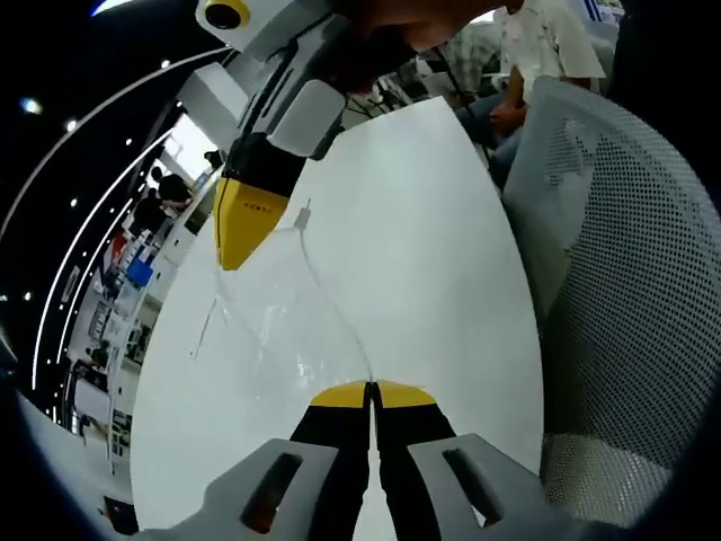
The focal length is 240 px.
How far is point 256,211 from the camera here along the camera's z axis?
95 mm

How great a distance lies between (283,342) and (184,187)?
3.83 m

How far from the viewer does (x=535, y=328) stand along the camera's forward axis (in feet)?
0.55

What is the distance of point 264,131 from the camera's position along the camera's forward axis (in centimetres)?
7.7

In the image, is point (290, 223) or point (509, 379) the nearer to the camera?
point (509, 379)

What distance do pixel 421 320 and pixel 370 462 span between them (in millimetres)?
149

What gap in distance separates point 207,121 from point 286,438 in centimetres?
492.2

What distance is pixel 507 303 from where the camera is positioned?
19.4 centimetres

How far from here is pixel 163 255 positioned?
1744 mm

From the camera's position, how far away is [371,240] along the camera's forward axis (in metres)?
0.33

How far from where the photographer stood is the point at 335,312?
0.28 m

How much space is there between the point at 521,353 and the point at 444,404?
0.259ft

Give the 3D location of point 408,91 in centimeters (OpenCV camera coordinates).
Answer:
(34.3, -148.4, 154.6)

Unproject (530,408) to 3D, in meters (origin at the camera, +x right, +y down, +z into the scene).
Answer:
(0.131, 0.110, 0.134)

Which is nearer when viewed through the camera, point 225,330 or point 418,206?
point 418,206

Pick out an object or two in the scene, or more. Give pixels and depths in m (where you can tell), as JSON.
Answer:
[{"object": "white table", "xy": [428, 258], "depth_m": 0.265}, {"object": "chair", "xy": [614, 282]}, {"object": "person", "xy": [531, 56]}, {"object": "clear plastic bag", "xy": [295, 327]}]

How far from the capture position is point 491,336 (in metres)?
0.19
